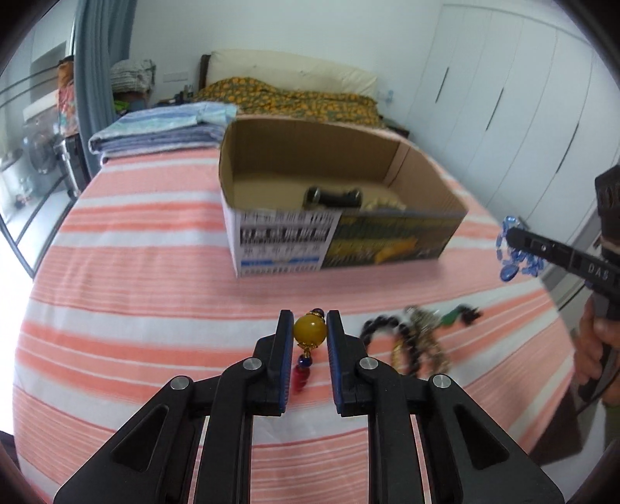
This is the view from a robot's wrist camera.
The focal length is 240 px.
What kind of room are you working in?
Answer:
A bedroom.
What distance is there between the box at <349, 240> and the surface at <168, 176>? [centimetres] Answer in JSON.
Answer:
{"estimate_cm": 30.1}
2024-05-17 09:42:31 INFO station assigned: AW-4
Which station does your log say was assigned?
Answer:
AW-4
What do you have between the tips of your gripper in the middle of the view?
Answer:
A beaded string with a yellow bead.
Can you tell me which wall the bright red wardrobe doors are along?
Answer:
The doors are white, along the right wall.
